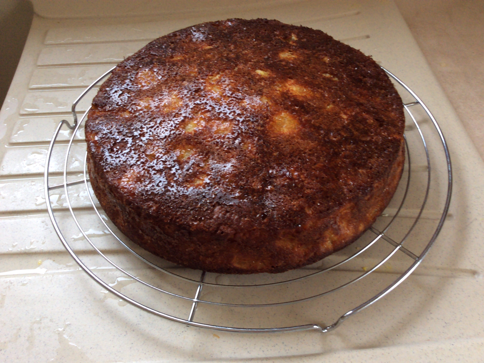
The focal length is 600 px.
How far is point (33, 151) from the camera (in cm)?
54.6
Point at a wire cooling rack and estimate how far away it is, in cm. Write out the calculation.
Location: (265, 291)
Edge pixels: (79, 261), (439, 230)
Apparent span = √((439 − 79)² + (261 − 230)²) = 361 px
True span ≈ 27.9 cm
Depth = focal length × true span / apparent span = 600 × 27.9 / 361 = 46.4 cm
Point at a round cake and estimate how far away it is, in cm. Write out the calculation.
Location: (245, 144)
Edge pixels: (87, 152), (402, 140)
Apparent span = √((402 − 87)² + (152 − 140)²) = 315 px
True span ≈ 23.6 cm
Depth = focal length × true span / apparent span = 600 × 23.6 / 315 = 45.0 cm
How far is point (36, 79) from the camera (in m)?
0.615
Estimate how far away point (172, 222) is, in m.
0.415
